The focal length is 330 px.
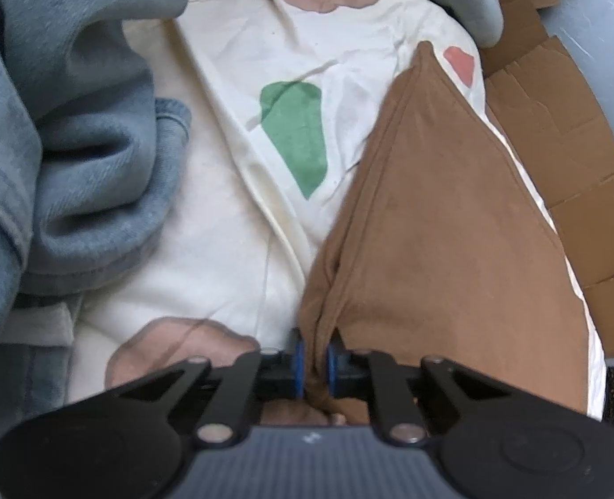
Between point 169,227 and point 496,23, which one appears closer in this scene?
point 169,227

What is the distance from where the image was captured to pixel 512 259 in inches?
10.73

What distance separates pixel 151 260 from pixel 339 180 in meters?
0.11

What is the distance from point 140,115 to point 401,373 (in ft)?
0.41

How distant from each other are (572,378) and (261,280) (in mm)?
439

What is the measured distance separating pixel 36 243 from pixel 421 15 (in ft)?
1.27

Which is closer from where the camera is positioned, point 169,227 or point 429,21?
point 169,227

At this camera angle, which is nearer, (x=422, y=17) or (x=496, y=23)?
(x=422, y=17)

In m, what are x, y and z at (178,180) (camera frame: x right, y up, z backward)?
(-0.052, 0.028, -0.123)

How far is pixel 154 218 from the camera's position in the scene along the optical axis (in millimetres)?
113

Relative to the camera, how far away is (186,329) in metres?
0.13

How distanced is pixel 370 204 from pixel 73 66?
16.0cm

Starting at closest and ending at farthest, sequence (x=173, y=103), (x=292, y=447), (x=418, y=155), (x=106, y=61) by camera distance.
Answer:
(x=292, y=447), (x=106, y=61), (x=173, y=103), (x=418, y=155)

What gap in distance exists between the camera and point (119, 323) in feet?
0.38

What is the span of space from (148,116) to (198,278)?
71mm

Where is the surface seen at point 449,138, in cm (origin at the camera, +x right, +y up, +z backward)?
(13.2, 10.4, -27.1)

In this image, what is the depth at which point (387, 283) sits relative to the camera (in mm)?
175

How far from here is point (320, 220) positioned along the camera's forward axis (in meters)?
0.17

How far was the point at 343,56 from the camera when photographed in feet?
0.68

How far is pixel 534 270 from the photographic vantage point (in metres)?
0.30

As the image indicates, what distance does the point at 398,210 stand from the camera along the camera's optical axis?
0.654 ft

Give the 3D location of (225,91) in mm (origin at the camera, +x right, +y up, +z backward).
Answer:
(-40, 78, -144)

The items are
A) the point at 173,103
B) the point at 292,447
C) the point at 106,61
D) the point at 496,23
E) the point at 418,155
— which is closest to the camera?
the point at 292,447
